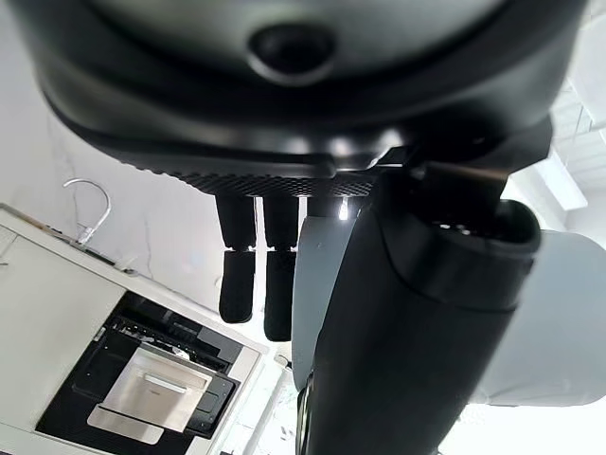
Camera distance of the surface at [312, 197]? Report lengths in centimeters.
10.7 cm.
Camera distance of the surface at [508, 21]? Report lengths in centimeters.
5.4 cm.
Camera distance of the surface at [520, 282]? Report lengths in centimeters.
7.4 cm.
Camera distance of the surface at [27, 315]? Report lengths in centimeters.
109.7 cm.
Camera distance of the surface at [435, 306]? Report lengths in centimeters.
7.0 cm.
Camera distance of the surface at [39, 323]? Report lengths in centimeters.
111.0 cm.
